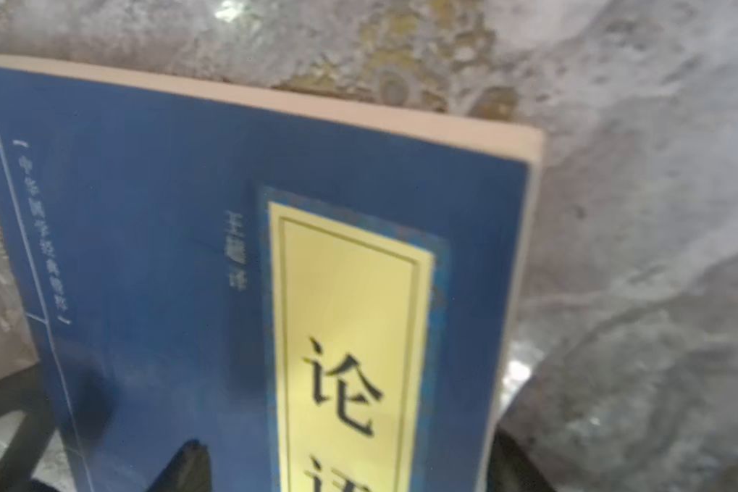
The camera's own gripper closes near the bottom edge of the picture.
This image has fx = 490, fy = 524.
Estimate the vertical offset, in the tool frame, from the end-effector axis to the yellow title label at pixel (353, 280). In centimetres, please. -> 3.8 up
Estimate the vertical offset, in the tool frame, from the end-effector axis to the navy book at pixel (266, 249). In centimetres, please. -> 3.9 up
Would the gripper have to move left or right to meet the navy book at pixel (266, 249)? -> left
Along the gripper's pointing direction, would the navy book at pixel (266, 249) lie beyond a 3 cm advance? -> No.
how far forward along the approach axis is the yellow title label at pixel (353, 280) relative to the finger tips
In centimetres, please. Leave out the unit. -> 0.5
